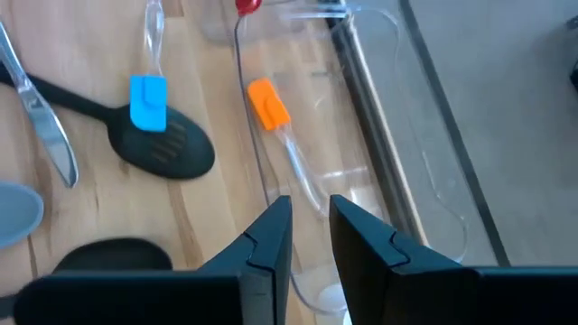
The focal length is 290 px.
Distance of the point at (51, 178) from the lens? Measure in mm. 268 mm.
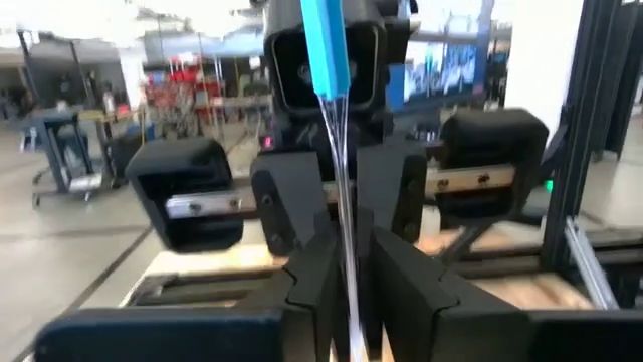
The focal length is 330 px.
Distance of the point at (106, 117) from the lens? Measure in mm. 3721 mm.
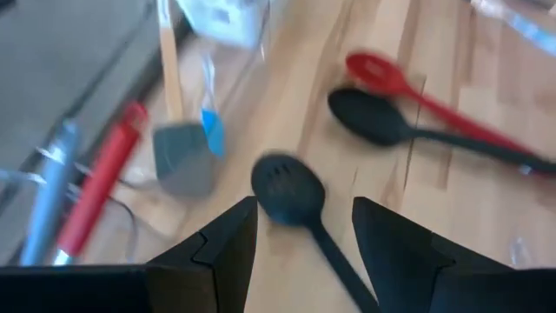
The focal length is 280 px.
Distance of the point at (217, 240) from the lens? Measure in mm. 70 mm.
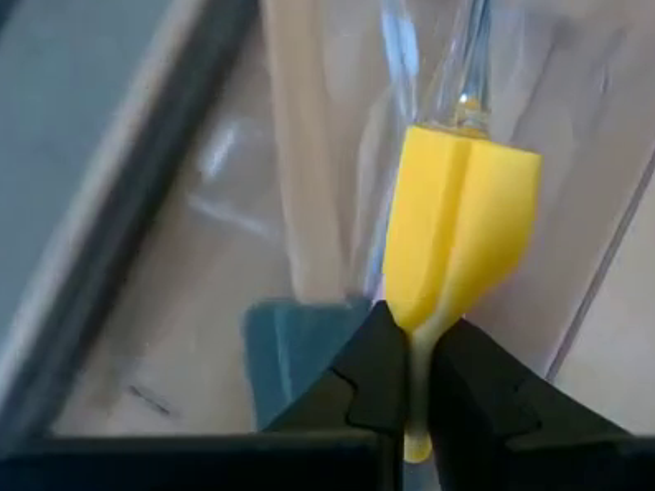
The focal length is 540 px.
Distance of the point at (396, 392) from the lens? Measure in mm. 70 mm.
